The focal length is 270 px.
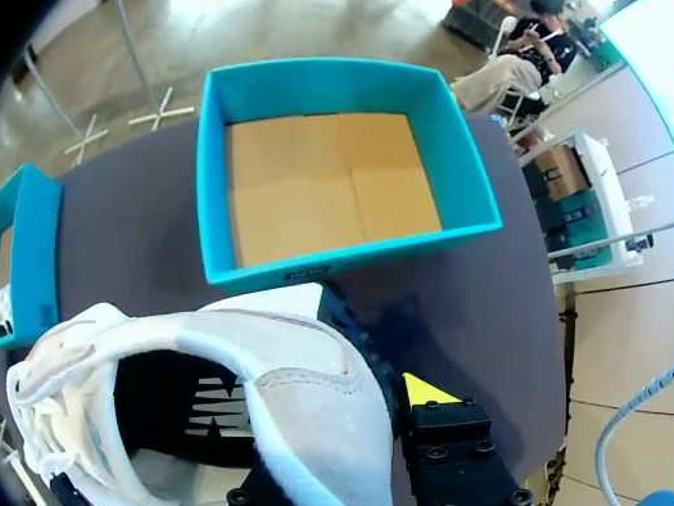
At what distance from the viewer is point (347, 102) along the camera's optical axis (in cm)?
43.8

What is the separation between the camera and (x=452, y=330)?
1.404 ft

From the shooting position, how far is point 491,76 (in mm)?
1109

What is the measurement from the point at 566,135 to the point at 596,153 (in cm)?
20.1

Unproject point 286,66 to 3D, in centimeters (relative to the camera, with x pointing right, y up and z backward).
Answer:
(-8.4, 27.2, -32.3)

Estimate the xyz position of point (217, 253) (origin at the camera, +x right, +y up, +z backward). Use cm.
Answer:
(-13.5, 0.1, -28.4)

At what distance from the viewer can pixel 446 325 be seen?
42.8 cm

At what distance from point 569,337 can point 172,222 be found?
228.6 centimetres

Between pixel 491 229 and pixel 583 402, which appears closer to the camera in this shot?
pixel 491 229

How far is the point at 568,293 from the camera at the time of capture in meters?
1.466

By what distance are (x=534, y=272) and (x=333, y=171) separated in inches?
19.39

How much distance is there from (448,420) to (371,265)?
35.6 centimetres

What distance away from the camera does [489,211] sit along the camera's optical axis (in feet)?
1.114

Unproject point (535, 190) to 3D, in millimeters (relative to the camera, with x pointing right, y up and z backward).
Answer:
(1158, 406, -1262)

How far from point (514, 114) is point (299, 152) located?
210.5 cm

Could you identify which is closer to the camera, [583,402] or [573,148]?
[573,148]

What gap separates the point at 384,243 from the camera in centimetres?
28.4

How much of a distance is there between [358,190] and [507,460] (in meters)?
0.672

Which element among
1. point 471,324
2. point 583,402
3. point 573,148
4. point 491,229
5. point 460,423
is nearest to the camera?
point 460,423

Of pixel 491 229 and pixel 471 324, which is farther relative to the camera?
pixel 471 324

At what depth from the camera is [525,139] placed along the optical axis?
129.6cm

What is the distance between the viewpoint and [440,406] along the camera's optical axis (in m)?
0.081

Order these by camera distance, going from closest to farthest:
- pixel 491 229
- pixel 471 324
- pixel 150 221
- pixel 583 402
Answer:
pixel 491 229 → pixel 150 221 → pixel 471 324 → pixel 583 402
